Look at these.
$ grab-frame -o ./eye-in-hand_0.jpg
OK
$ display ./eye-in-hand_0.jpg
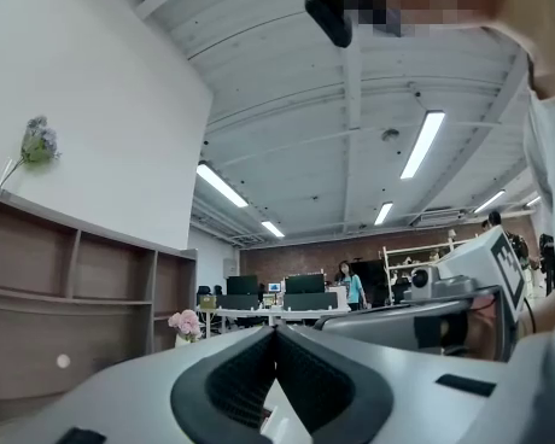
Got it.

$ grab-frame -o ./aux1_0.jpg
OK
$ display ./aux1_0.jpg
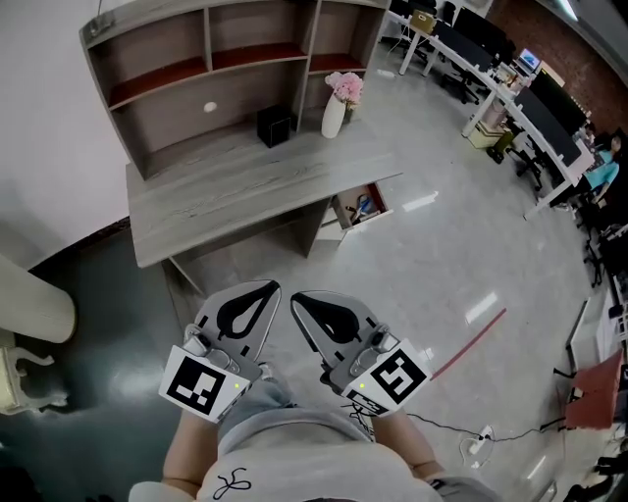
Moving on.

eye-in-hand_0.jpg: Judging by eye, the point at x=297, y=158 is nine feet from the camera.
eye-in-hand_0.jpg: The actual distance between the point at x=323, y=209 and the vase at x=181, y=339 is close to thirteen feet.
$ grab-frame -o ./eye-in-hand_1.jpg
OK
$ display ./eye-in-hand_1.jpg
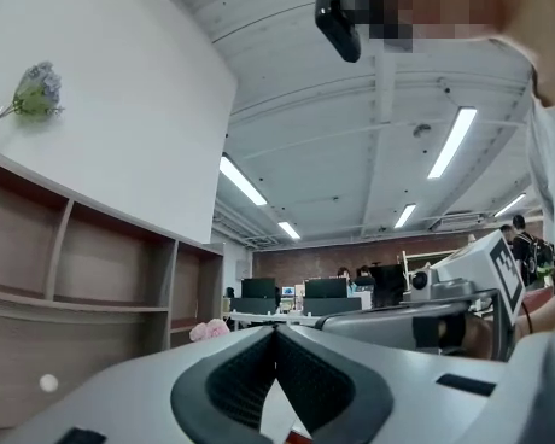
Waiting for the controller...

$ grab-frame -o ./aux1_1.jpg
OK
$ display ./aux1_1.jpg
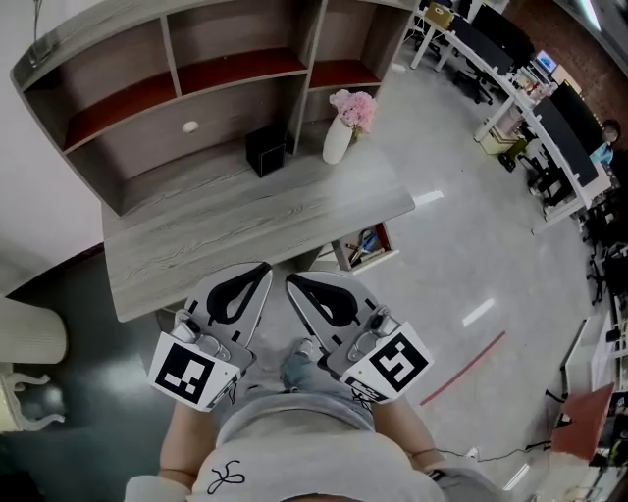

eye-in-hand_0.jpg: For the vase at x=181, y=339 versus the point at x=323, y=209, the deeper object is the point at x=323, y=209.
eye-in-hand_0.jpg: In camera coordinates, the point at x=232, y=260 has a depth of seventeen feet.
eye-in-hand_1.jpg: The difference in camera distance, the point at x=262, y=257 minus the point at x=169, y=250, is sixteen feet.
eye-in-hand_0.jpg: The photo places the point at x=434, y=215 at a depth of thirteen feet.
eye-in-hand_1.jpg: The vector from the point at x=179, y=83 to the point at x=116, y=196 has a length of two feet.
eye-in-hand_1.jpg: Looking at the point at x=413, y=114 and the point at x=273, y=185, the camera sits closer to the point at x=413, y=114.
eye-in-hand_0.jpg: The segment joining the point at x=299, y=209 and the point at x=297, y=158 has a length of six feet.
